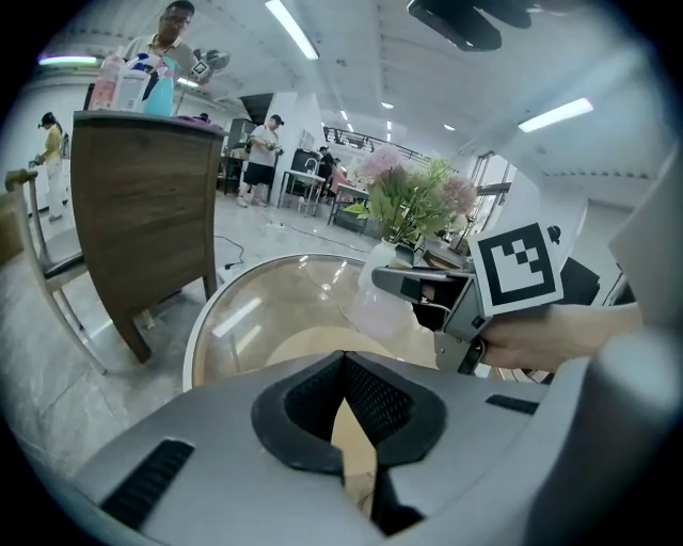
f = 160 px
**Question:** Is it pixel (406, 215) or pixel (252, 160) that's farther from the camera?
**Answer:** pixel (252, 160)

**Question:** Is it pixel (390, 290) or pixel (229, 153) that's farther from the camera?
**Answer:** pixel (229, 153)

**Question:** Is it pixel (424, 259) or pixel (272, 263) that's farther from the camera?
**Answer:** pixel (424, 259)

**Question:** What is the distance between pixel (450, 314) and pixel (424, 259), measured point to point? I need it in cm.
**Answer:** 322.1 cm

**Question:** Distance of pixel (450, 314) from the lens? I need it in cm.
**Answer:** 12.4 cm

